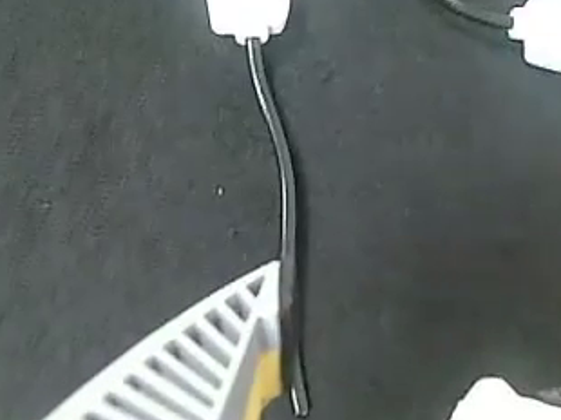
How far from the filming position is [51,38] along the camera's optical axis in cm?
28.8

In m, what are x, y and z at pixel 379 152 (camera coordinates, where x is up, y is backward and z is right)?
(0.020, -0.288, 0.035)

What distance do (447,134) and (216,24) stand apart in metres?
0.09

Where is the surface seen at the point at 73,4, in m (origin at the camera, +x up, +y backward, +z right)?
(0.073, -0.293, -0.073)

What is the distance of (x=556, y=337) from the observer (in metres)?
0.27

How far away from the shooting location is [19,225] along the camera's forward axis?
0.27 metres

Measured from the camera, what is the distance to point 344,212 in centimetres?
27.9

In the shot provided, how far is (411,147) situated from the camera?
0.29 metres

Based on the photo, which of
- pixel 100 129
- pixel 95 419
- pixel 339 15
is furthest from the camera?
pixel 339 15

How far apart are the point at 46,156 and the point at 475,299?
149 mm

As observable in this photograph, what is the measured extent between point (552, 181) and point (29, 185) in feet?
0.59

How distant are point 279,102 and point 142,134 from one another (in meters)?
0.05

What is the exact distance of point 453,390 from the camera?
0.864ft

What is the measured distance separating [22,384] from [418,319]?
122 mm

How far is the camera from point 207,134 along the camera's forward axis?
28.2 cm

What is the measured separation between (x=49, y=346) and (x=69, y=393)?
1.5 centimetres

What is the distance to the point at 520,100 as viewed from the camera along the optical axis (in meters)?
0.30

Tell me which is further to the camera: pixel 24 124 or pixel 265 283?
pixel 24 124

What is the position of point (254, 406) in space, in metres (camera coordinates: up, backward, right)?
(-0.025, -0.110, -0.003)

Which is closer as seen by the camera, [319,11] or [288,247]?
[288,247]

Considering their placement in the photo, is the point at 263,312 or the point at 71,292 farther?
the point at 71,292

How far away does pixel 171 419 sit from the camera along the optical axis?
0.314 ft

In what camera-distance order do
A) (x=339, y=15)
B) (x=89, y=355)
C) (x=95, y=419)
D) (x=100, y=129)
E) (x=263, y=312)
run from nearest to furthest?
(x=95, y=419)
(x=263, y=312)
(x=89, y=355)
(x=100, y=129)
(x=339, y=15)
